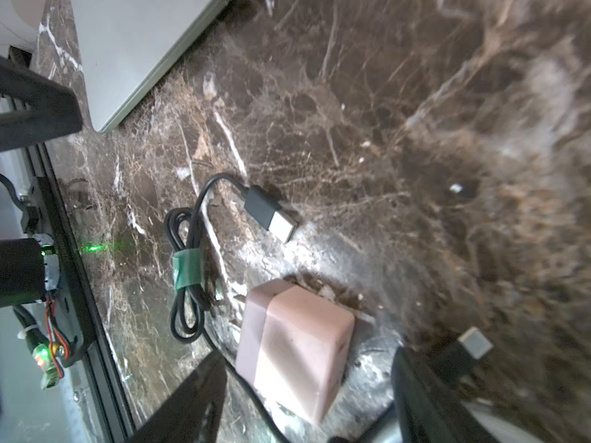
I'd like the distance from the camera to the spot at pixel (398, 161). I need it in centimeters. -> 10.3 cm or so.
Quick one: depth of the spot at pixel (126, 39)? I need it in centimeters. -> 18.8 cm or so.
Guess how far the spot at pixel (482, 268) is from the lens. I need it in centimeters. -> Somewhere near 8.8 cm.
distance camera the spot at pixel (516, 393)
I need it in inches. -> About 3.3 in.
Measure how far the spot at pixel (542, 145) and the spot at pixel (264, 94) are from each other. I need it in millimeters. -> approx 123 mm
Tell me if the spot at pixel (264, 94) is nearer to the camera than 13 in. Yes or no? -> yes
